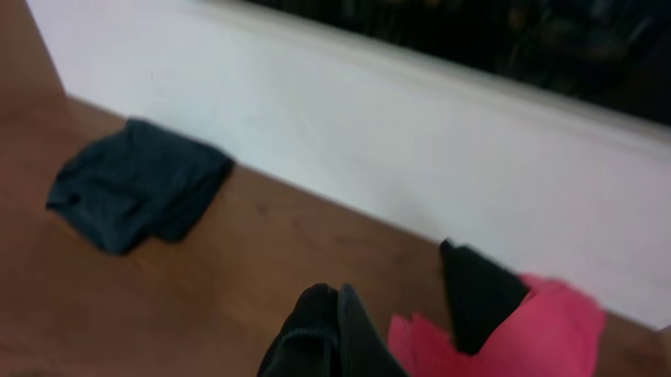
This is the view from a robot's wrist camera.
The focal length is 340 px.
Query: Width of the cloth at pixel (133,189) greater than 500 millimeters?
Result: No
